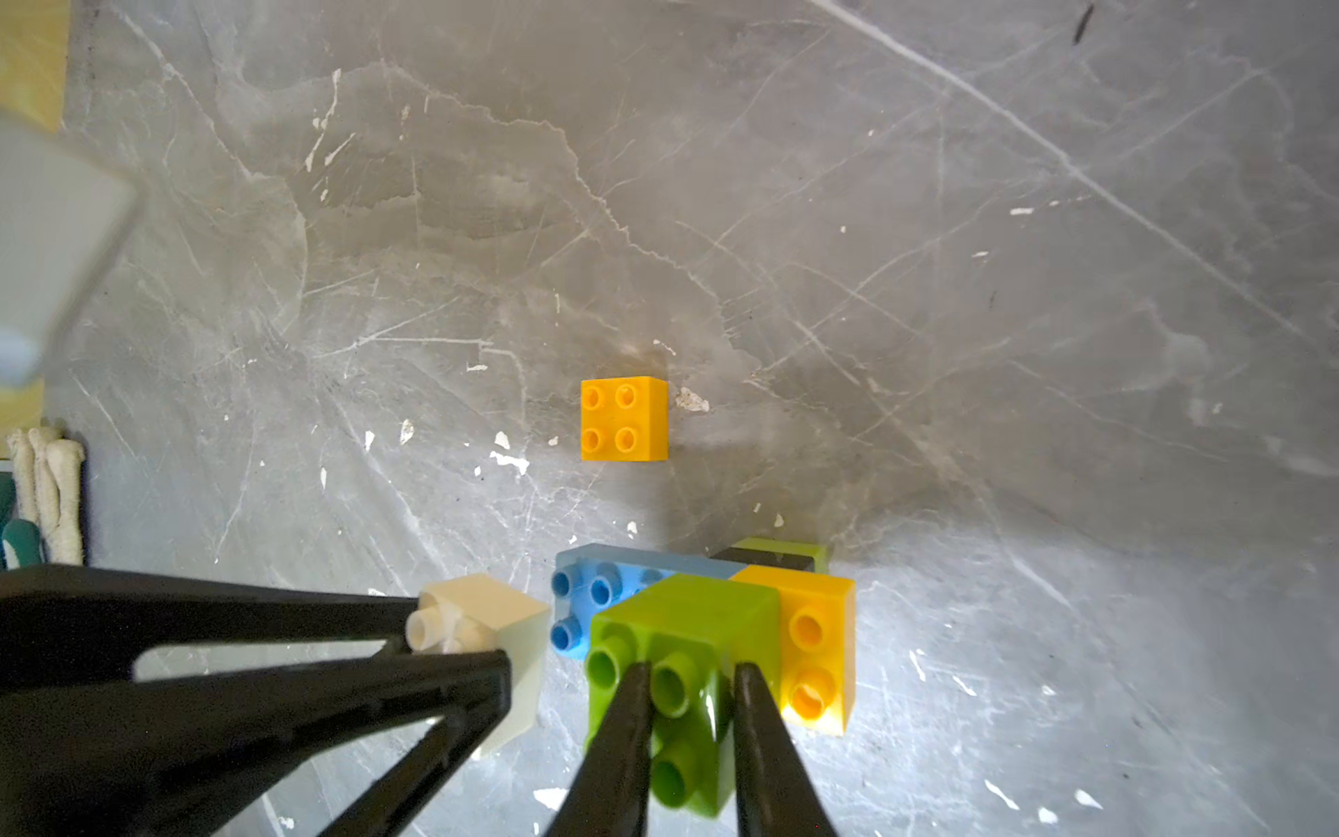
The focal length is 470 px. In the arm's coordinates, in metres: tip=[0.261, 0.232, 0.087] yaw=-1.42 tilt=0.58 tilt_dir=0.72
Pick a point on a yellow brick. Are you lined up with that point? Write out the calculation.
Yellow brick: pixel (625, 405)
Where the gripper would land: (690, 686)
Error right in the picture ≈ -0.048 m
Error up in the picture ≈ 0.057 m
Picture right, in the arm's axes = (cos(yaw), sin(yaw)) = (cos(-1.42), sin(-1.42)) = (0.150, -0.989)
Picture up, in the arm's axes = (-sin(yaw), cos(yaw)) = (0.989, 0.150)
Move = error right × picture right + error up × picture up = -0.048 × (0.150, -0.989) + 0.057 × (0.989, 0.150) = (0.049, 0.056) m
Target = tip + move = (0.261, 0.232) + (0.049, 0.056) = (0.310, 0.288) m
Length of the move = √(0.049² + 0.056²) = 0.074 m
Lined up (within 0.02 m)? 0.074 ≥ 0.02, so no
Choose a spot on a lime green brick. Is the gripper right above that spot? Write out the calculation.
Lime green brick: pixel (694, 623)
Where the gripper would land: (690, 686)
Error right in the picture ≈ 0.002 m
Error up in the picture ≈ 0.013 m
Picture right, in the arm's axes = (cos(yaw), sin(yaw)) = (cos(-1.42), sin(-1.42)) = (0.150, -0.989)
Picture up, in the arm's axes = (-sin(yaw), cos(yaw)) = (0.989, 0.150)
Move = error right × picture right + error up × picture up = 0.002 × (0.150, -0.989) + 0.013 × (0.989, 0.150) = (0.013, 0.000) m
Target = tip + move = (0.261, 0.232) + (0.013, 0.000) = (0.274, 0.232) m
Length of the move = √(0.013² + 0.000²) = 0.013 m
Lined up (within 0.02 m)? 0.013 < 0.02, so yes
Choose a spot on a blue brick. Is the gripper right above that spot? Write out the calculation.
Blue brick: pixel (602, 573)
Where the gripper would land: (690, 686)
Error right in the picture ≈ -0.037 m
Error up in the picture ≈ 0.010 m
Picture right, in the arm's axes = (cos(yaw), sin(yaw)) = (cos(-1.42), sin(-1.42)) = (0.150, -0.989)
Picture up, in the arm's axes = (-sin(yaw), cos(yaw)) = (0.989, 0.150)
Move = error right × picture right + error up × picture up = -0.037 × (0.150, -0.989) + 0.010 × (0.989, 0.150) = (0.004, 0.038) m
Target = tip + move = (0.261, 0.232) + (0.004, 0.038) = (0.265, 0.270) m
Length of the move = √(0.004² + 0.038²) = 0.038 m
Lined up (within 0.02 m)? 0.038 ≥ 0.02, so no
